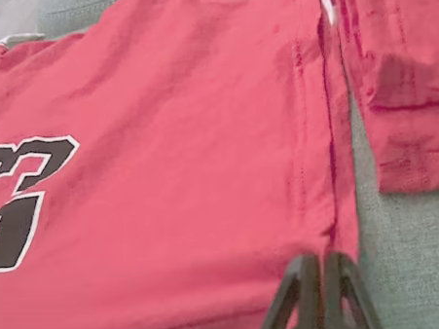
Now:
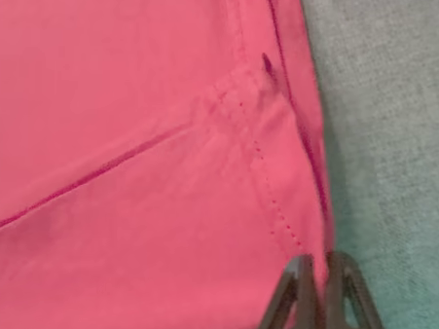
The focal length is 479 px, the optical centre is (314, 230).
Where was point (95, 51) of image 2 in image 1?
[182, 219]
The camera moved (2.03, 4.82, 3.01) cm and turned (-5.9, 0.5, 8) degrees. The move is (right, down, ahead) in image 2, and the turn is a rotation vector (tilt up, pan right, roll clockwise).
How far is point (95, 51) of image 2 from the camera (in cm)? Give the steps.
In image 1: (182, 219)
Lens distortion: small
Corrected for the turn = (182, 219) rotated by (5.9, -0.5, -8) degrees = (173, 188)
Parallax in y = 188 - 51 = 137 px
Pixels from centre = 188 - 230 = -42 px
Depth = (focal length · move down - pixels from centre · move ahead) / parallax = (479 · 4.82 - (-42) · 3.01) / 137 = (2308.78 - (-126.42)) / 137 = 2435.2 / 137 = 17.8 cm
